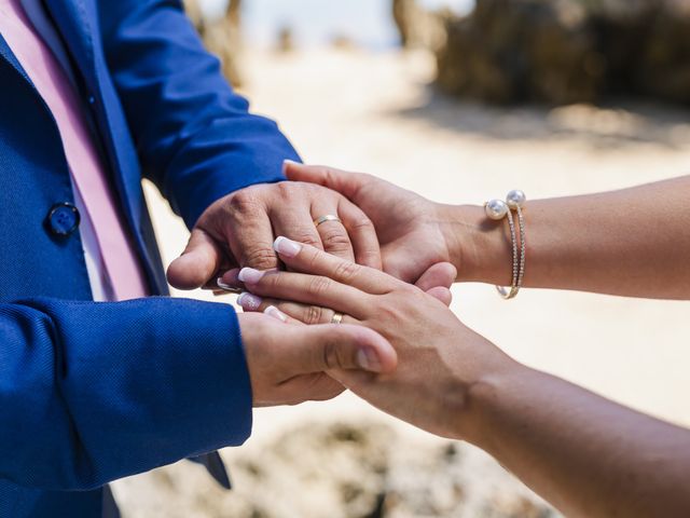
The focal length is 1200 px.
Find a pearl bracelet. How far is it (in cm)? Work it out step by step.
Location: (518, 255)
Opposite edges: (508, 193), (514, 297)
Size in pixels = √((514 - 508)² + (297 - 193)²) = 104 px
Actual size ≈ 6.6 cm
Depth = focal length × actual size / size in pixels = 1200 × 6.6 / 104 = 76.2 cm
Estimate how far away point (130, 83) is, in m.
0.754
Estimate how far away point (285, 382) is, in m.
0.605
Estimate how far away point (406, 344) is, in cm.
62.8
